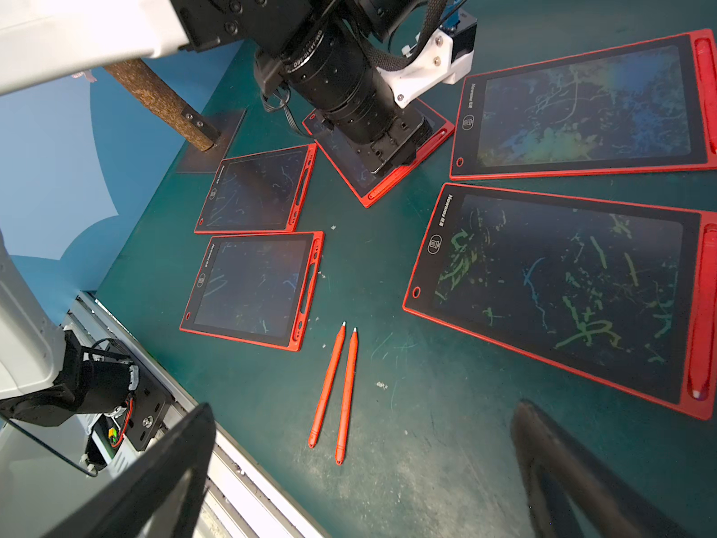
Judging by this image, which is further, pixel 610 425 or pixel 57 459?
pixel 57 459

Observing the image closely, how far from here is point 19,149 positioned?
50.2 centimetres

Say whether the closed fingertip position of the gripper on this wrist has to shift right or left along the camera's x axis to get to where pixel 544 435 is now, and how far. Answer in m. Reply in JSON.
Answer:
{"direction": "right", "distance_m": 0.050}

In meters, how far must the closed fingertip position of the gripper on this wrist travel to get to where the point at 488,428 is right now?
0.21

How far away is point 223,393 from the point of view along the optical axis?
15.28 inches

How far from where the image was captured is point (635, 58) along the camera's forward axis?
0.30 metres

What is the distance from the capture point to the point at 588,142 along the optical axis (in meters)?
0.29

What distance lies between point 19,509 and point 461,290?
0.72m

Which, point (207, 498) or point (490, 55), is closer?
point (207, 498)

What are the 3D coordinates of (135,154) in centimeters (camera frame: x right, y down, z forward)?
(-47.0, -22.5, 61.9)

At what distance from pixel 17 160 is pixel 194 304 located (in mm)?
404

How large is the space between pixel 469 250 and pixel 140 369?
0.49 meters

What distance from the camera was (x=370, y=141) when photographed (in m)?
0.29

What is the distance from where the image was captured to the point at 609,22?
0.32 metres

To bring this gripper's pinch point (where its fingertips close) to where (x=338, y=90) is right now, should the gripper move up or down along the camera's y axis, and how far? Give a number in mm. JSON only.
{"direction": "up", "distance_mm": 178}

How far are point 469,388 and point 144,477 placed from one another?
25.6cm

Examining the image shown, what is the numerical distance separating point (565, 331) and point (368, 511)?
222 millimetres

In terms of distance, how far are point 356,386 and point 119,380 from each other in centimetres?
35.2

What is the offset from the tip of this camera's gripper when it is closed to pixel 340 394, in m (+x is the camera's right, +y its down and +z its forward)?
(-0.019, 0.075, 0.224)

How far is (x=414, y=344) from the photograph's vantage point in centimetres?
30.4

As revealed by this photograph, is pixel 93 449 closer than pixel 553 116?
No

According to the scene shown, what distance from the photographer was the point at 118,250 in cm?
65.4

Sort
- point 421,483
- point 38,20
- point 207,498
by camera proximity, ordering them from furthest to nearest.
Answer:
point 207,498 > point 421,483 > point 38,20

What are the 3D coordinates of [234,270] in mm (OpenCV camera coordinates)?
(-186, 0, 451)

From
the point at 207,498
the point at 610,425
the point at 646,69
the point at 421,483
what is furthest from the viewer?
the point at 207,498

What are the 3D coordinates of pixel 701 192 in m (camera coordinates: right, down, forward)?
(0.278, -0.058, 0.243)

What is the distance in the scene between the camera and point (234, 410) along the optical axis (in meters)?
0.37
